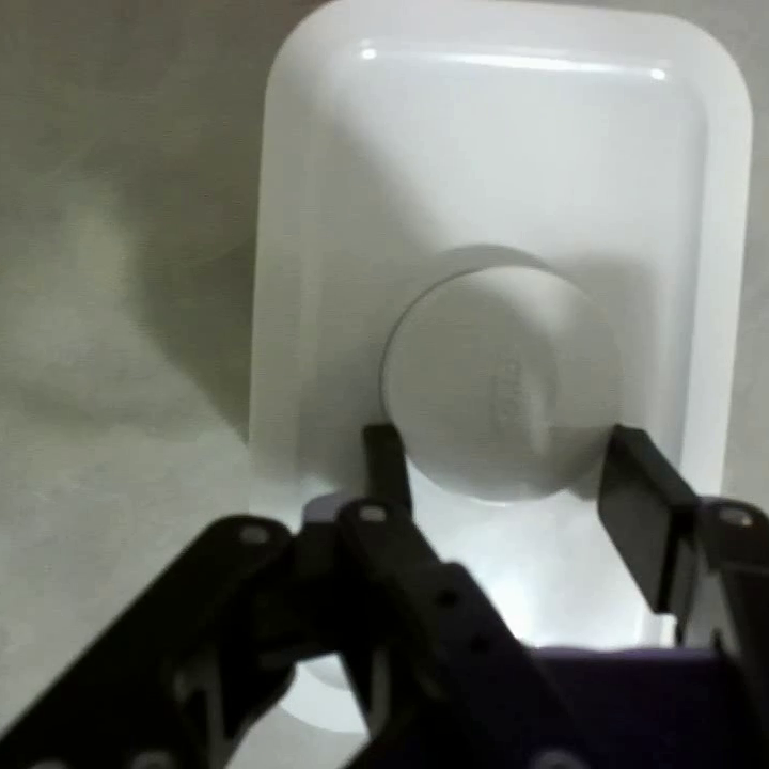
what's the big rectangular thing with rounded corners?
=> it looks like a shallow plastic tray or a lid.
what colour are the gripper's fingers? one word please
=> black
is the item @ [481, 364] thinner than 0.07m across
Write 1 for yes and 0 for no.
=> 1
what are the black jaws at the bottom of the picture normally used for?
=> they're used for gripping and picking things up.
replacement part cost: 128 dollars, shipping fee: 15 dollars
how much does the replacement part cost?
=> the replacement part costs 128 dollars.
